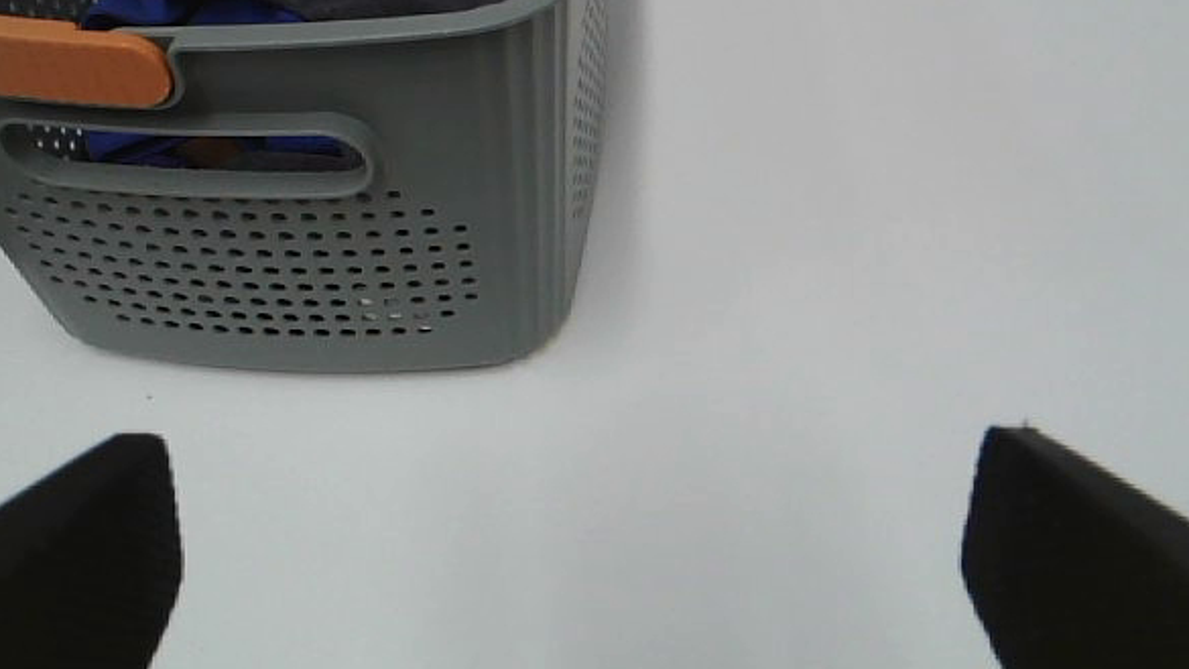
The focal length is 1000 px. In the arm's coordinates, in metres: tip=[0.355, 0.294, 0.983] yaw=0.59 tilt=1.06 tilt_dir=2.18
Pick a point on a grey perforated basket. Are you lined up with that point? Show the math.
Grey perforated basket: at (295, 253)
Where the gripper would land if it went straight down: below the image
Gap right in the image ~ -0.103 m
Gap up in the image ~ 0.176 m
Image right, in the arm's axes = (cos(yaw), sin(yaw)) = (cos(0.59), sin(0.59)) = (0.831, 0.556)
Image up, in the arm's axes = (-sin(yaw), cos(yaw)) = (-0.556, 0.831)
Move = gap right * image right + gap up * image up = -0.103 * (0.831, 0.556) + 0.176 * (-0.556, 0.831) = (-0.183, 0.089) m
Target = tip + move = (0.355, 0.294) + (-0.183, 0.089) = (0.172, 0.383) m
Length of the move = sqrt((-0.183)**2 + 0.089**2) = 0.203 m
Lined up (within 0.02 m)? 0.203 >= 0.02, so no
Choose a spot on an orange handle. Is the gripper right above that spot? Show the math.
Orange handle: at (49, 62)
Where the gripper would land if it went straight down: below the image
Gap right in the image ~ -0.151 m
Gap up in the image ~ 0.171 m
Image right, in the arm's axes = (cos(yaw), sin(yaw)) = (cos(0.59), sin(0.59)) = (0.831, 0.556)
Image up, in the arm's axes = (-sin(yaw), cos(yaw)) = (-0.556, 0.831)
Move = gap right * image right + gap up * image up = -0.151 * (0.831, 0.556) + 0.171 * (-0.556, 0.831) = (-0.221, 0.058) m
Target = tip + move = (0.355, 0.294) + (-0.221, 0.058) = (0.134, 0.352) m
Length of the move = sqrt((-0.221)**2 + 0.058**2) = 0.228 m
Lined up (within 0.02 m)? 0.228 >= 0.02, so no
